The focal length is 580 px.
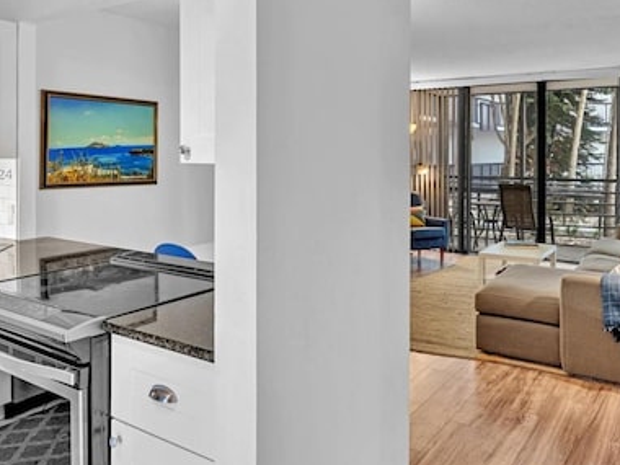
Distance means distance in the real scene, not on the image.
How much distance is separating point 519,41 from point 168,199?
3.52m

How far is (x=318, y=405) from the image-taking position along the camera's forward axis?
62.4 inches

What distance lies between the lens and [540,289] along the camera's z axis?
13.2 ft

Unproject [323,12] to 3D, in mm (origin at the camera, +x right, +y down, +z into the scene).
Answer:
(37, -585, 1476)

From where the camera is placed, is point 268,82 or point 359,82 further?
point 359,82

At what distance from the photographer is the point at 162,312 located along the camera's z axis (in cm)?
188

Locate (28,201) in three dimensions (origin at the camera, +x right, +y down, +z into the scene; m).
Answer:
(-1.62, -0.19, 3.36)

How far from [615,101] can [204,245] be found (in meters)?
5.51

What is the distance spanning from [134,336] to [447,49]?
4.87 m

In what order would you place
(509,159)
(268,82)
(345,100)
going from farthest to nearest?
(509,159) > (345,100) > (268,82)

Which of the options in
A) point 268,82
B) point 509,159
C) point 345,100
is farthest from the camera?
point 509,159

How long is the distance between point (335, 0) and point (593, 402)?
2.91 meters

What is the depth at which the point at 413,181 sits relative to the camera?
29.0ft

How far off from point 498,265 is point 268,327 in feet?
20.5

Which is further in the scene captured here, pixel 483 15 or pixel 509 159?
pixel 509 159

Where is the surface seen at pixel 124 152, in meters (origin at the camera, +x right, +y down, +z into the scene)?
(-1.44, -0.63, 4.48)

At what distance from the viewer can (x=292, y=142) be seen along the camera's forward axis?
1407 millimetres

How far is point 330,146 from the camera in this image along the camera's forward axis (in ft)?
5.09

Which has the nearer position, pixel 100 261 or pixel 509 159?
pixel 100 261

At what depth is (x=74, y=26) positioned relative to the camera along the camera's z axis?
399cm

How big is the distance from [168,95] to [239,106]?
3.75 m

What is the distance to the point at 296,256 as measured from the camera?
57.0 inches

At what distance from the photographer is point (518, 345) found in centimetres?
396
